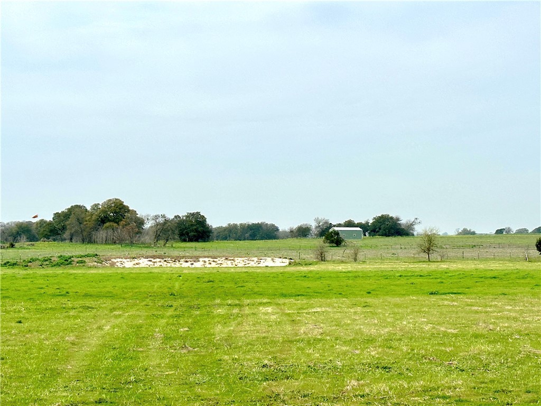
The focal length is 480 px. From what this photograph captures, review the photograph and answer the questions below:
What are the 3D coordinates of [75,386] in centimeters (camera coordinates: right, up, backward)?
(-465, -437, -1145)

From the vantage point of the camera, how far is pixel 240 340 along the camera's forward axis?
55.1ft

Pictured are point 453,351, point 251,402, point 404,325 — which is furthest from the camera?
point 404,325

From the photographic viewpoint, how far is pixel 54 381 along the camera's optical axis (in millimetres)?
11891

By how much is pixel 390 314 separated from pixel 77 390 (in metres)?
14.8

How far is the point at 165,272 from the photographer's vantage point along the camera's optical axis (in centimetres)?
4797

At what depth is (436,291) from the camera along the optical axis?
104ft

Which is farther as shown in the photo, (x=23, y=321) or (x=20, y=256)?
(x=20, y=256)

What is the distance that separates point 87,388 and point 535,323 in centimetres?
1688

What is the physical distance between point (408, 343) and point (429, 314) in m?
6.74

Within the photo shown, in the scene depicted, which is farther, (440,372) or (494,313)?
(494,313)

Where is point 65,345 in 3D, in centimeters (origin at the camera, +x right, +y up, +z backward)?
(-681, -473, -1598)

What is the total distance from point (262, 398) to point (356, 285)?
2596cm

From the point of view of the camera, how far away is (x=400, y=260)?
67.1 m

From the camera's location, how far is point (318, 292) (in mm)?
31656

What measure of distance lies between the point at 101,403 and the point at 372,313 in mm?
14943

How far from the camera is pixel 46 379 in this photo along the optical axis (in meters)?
12.1

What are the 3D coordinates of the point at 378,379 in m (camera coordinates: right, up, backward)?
(2.63, -4.33, -11.77)

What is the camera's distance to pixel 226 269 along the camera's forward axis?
178 feet

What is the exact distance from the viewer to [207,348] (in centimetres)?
1562

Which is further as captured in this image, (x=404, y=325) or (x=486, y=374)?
(x=404, y=325)

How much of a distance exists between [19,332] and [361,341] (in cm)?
1285

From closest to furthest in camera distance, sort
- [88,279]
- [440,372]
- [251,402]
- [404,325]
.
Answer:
[251,402] → [440,372] → [404,325] → [88,279]
